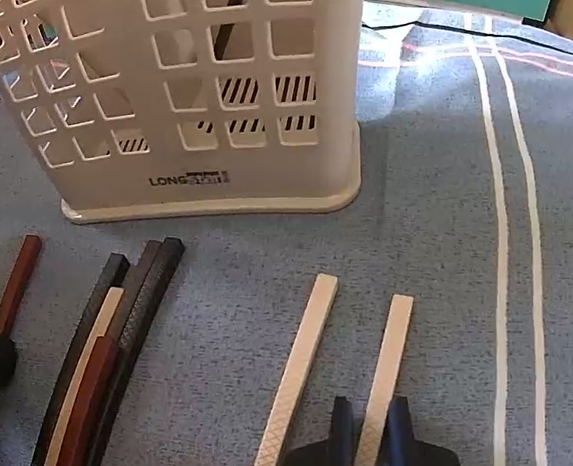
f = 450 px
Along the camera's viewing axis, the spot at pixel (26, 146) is 0.215 m out.
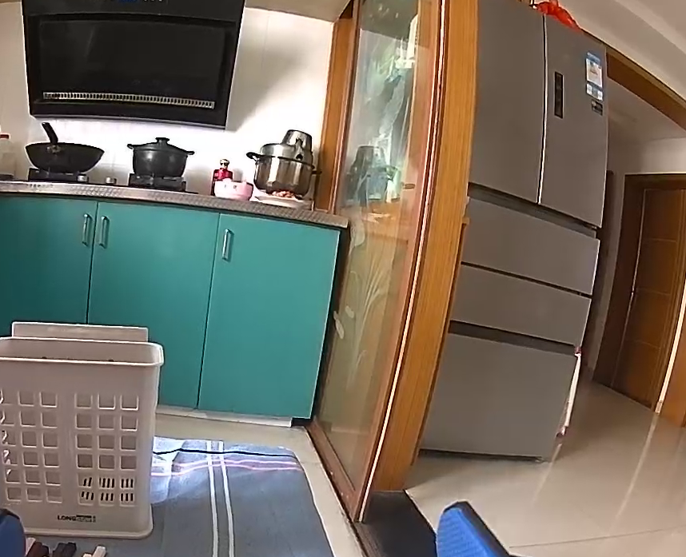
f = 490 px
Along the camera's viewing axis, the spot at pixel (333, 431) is 1.555 m out.
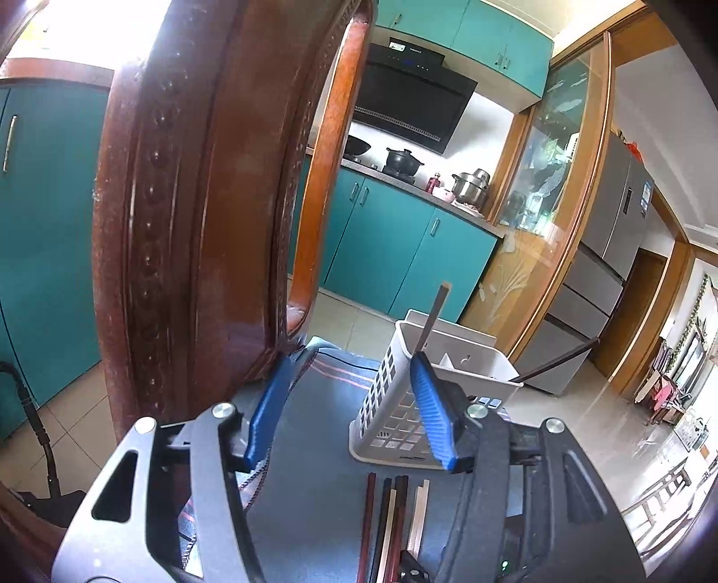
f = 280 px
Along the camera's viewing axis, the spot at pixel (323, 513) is 0.195 m out.
